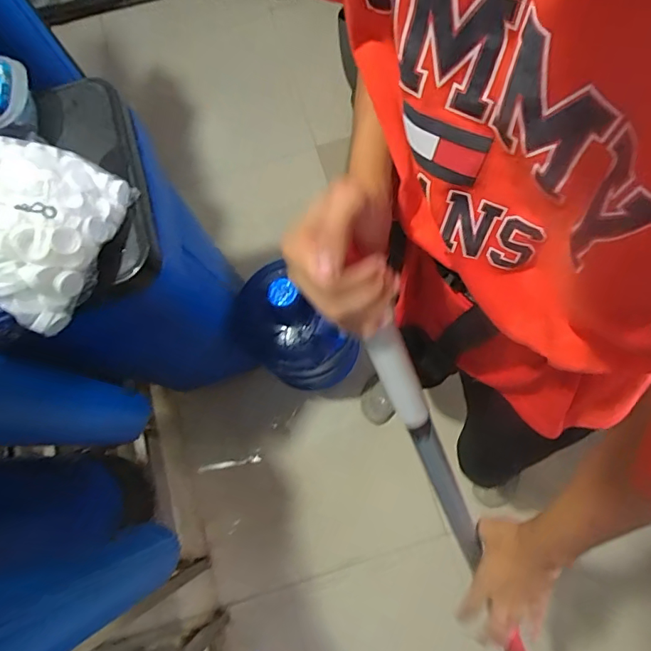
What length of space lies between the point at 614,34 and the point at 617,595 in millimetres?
1502

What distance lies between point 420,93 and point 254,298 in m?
0.83

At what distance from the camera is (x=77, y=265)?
56.9cm

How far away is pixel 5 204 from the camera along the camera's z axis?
1.753 ft

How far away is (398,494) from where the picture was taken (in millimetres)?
1305

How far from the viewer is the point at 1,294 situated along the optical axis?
545 mm

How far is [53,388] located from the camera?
680 millimetres

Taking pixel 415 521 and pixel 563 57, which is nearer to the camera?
pixel 563 57

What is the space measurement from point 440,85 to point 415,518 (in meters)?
1.22

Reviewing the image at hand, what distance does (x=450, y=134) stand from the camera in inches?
10.90

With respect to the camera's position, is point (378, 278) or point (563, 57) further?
point (378, 278)

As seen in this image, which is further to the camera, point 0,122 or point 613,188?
point 0,122

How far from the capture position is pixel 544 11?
183 millimetres

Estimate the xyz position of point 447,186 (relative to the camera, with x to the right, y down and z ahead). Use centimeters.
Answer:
(8.0, -9.1, 30.3)

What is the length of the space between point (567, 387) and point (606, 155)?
0.28 meters

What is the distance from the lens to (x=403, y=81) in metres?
0.27

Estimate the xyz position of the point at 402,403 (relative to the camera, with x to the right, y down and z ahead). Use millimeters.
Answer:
(65, 63, 398)

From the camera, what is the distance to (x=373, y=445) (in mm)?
1340

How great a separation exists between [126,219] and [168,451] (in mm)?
961

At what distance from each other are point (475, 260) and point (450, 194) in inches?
2.25

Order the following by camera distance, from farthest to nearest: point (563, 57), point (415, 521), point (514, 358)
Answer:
point (415, 521), point (514, 358), point (563, 57)

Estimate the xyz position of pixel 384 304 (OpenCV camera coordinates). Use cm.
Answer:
(4.3, -1.5, 33.3)

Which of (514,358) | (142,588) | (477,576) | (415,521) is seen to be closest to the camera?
(514,358)
